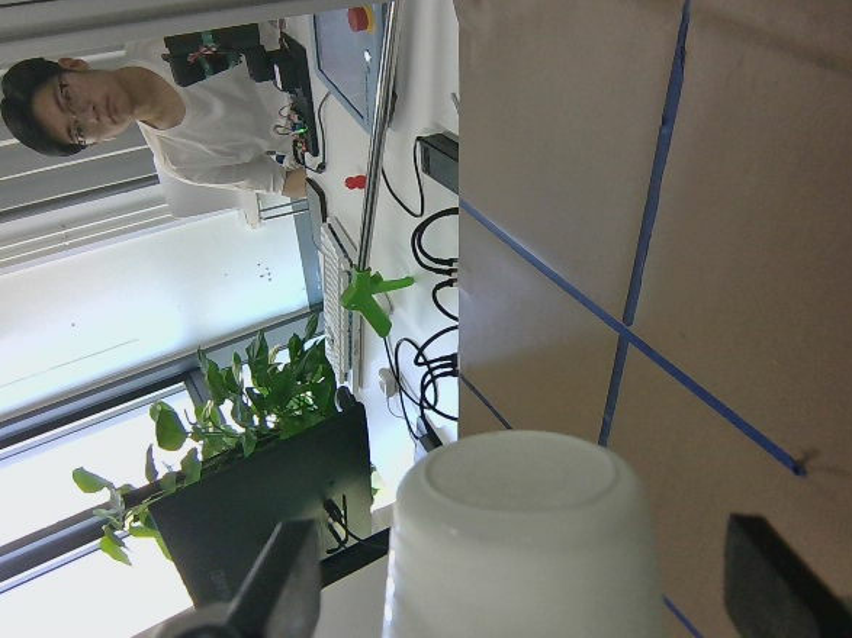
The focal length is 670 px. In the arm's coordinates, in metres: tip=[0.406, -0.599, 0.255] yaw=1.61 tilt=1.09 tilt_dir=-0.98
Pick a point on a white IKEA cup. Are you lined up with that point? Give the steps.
White IKEA cup: pixel (520, 535)
Spot straight below the gripper: (518, 538)
Gap right in the picture ≈ 0.014 m
Gap up in the picture ≈ 0.023 m
Picture right, in the arm's axes = (cos(yaw), sin(yaw)) = (cos(1.61), sin(1.61)) = (-0.039, 0.999)
Picture up, in the arm's axes = (-sin(yaw), cos(yaw)) = (-0.999, -0.039)
Move = gap right × picture right + gap up × picture up = 0.014 × (-0.039, 0.999) + 0.023 × (-0.999, -0.039) = (-0.024, 0.013) m
New position = tip + move = (0.406, -0.599) + (-0.024, 0.013) = (0.382, -0.586) m
Length of the move = √((-0.024)² + 0.013²) = 0.027 m
Lined up (within 0.02 m)? 0.027 ≥ 0.02, so no
